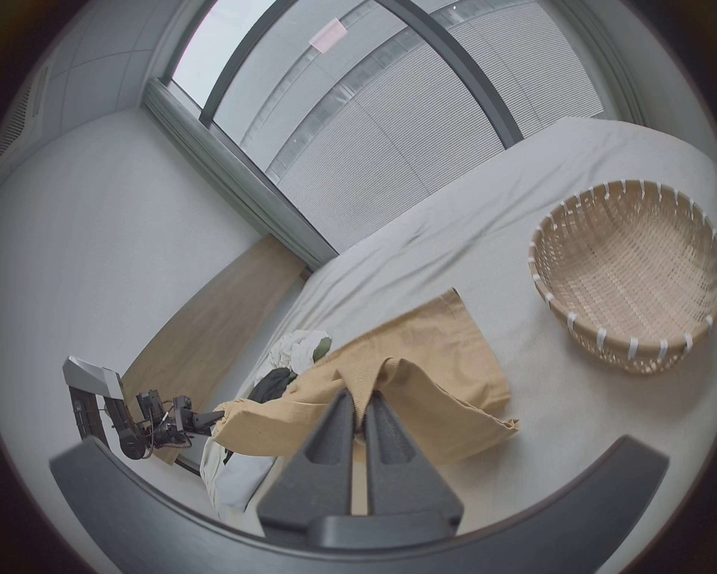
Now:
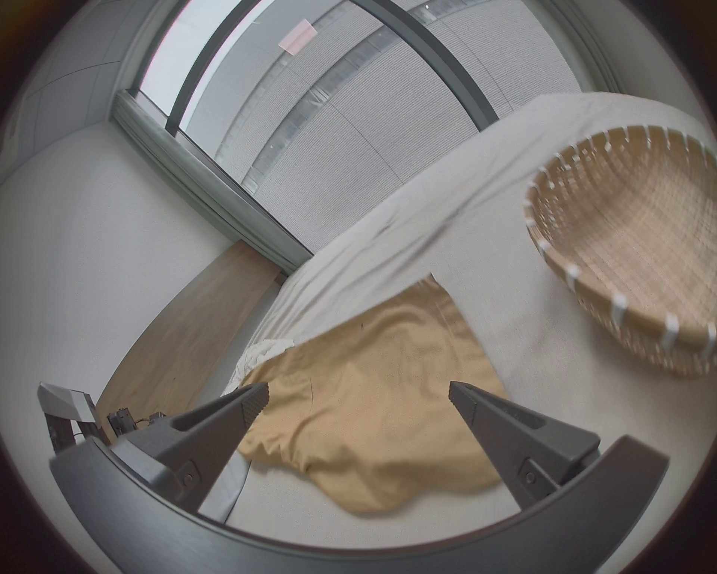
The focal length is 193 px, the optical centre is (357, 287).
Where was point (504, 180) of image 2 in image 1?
[522, 209]
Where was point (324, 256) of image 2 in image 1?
[352, 257]
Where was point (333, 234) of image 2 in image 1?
[359, 234]
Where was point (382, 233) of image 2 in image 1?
[411, 241]
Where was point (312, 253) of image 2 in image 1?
[336, 251]
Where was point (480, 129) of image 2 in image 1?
[503, 143]
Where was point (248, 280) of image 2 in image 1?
[276, 273]
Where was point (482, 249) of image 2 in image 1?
[498, 270]
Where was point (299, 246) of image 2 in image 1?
[326, 244]
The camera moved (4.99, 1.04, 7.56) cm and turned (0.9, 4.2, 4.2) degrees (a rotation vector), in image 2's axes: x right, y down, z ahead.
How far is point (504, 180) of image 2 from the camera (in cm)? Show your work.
In image 1: (522, 209)
Lens distortion: too large to triangulate
Depth by eye ≈ 29.5 cm
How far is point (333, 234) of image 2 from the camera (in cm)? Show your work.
In image 1: (359, 234)
Lens distortion: small
Without the rotation = (359, 234) rotated by (-0.9, -4.2, -4.2) degrees = (341, 238)
Shift in x = 341 − 333 = 8 px, too small to triangulate
Depth by eye ≈ 127.0 cm
